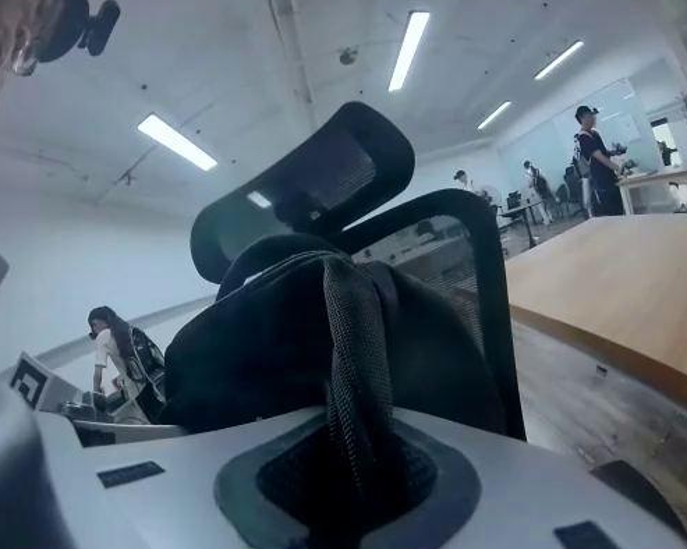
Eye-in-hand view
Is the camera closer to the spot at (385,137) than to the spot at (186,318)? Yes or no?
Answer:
yes
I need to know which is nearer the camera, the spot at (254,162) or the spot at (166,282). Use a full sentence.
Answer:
Comparing the spot at (254,162) and the spot at (166,282), the smaller distance from the camera belongs to the spot at (166,282).
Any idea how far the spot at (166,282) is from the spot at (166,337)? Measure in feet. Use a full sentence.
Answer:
The actual distance between the spot at (166,282) and the spot at (166,337) is close to 3.2ft.
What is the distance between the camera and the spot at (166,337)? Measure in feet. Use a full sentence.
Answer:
The distance between the lens and the spot at (166,337) is 8.1ft.
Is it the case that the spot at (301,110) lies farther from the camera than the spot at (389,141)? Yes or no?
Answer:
yes
